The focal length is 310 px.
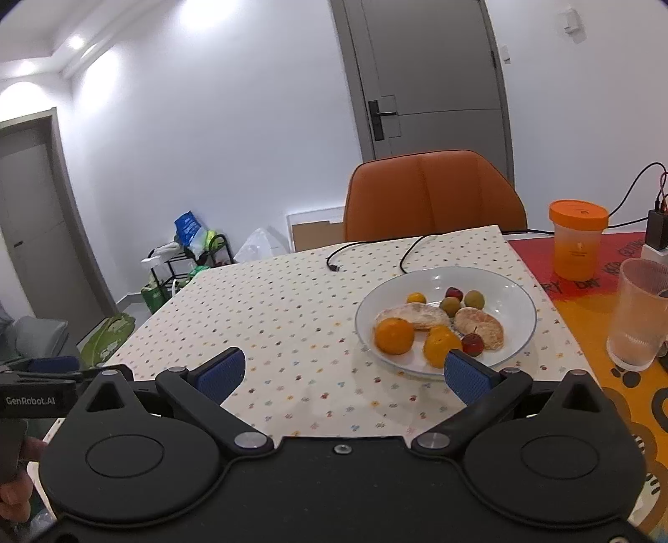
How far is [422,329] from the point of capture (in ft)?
1.161

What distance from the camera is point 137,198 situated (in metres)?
1.971

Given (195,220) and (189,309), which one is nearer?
(189,309)

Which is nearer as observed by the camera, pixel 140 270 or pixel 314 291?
pixel 314 291

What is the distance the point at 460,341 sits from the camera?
0.930ft

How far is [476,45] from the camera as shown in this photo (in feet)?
4.145

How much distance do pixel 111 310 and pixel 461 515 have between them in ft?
10.120

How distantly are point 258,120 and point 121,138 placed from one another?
3.913ft

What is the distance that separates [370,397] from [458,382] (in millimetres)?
193

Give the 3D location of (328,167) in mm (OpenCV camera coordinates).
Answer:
(-83, -628, 1739)

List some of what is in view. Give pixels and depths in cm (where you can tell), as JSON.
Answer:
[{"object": "orange-lidded jar", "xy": [578, 239], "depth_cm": 34.9}, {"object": "clear cup", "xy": [639, 313]}, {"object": "white plate", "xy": [514, 305], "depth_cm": 32.6}]

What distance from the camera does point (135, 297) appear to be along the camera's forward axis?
2.407m

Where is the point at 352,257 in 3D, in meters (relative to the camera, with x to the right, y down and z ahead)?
(0.019, -0.033, 0.598)

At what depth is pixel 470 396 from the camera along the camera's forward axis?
0.332 ft

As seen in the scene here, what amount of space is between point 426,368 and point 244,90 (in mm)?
1874

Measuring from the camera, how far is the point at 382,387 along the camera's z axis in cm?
29.6

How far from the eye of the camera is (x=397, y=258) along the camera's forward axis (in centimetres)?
55.6

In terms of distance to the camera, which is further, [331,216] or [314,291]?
[331,216]
